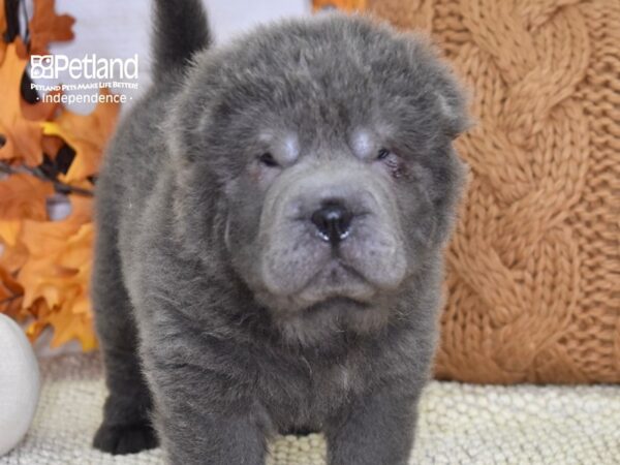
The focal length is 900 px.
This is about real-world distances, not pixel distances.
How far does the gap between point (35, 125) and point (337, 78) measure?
46.4 inches

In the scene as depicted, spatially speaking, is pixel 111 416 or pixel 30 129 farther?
pixel 30 129

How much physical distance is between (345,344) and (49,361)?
50.8 inches

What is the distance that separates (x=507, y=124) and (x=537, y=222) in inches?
8.6

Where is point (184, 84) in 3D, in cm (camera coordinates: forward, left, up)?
(152, 21, 25)

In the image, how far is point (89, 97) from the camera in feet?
7.69

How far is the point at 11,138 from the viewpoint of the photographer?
2189 mm

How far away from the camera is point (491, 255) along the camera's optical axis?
1949 mm

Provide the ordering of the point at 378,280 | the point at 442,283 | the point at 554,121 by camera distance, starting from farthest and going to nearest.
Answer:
the point at 554,121
the point at 442,283
the point at 378,280

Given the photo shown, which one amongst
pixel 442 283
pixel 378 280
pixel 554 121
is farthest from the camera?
pixel 554 121

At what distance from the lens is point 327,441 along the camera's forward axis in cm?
146

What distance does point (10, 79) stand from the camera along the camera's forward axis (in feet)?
7.15

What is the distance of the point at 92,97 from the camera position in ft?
7.68

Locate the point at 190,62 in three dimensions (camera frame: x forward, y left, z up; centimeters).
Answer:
(172, 23, 32)

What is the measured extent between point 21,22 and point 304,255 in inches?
59.3

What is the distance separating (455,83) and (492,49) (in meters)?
0.57

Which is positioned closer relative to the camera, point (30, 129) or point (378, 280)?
point (378, 280)

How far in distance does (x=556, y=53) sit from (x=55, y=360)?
1475mm

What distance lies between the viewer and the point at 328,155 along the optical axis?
124 centimetres

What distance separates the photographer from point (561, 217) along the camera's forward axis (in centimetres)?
193

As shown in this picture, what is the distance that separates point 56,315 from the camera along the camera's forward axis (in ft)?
7.56

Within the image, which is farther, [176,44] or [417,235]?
[176,44]

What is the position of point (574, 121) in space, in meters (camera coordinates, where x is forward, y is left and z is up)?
(1.91, -0.56, 0.24)
